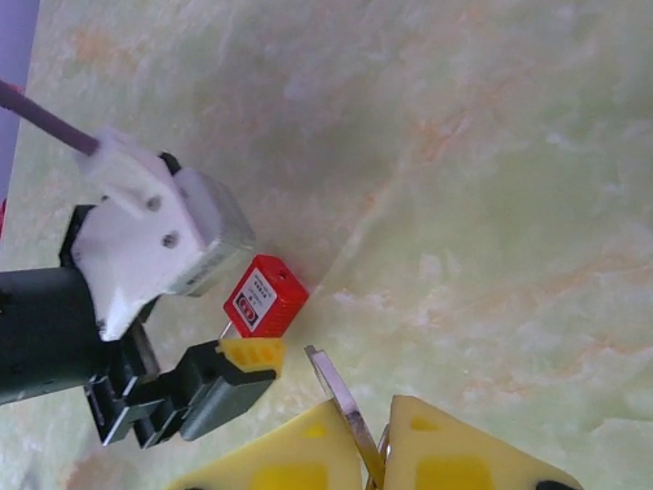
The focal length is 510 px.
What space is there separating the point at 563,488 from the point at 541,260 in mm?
181

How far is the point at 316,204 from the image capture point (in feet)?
1.05

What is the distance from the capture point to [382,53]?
300 mm

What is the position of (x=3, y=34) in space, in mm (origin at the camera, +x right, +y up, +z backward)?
(-452, 296, -723)

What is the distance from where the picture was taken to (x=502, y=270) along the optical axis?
0.24m

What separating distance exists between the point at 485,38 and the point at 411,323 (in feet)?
0.51

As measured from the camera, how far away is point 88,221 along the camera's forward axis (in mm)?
226

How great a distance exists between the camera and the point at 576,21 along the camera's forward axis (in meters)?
0.23

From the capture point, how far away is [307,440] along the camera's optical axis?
7.7cm

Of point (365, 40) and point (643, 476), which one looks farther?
point (365, 40)

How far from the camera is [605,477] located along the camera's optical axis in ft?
0.65

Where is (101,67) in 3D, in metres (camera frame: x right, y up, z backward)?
(-0.233, 0.184, -0.531)

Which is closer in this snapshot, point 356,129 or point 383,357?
point 383,357

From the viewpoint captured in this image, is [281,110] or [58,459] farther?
[58,459]

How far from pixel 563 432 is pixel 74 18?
644mm

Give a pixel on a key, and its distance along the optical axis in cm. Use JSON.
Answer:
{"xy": [334, 388], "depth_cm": 8.9}

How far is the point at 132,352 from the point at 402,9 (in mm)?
238

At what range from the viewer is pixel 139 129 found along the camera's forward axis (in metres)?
0.47
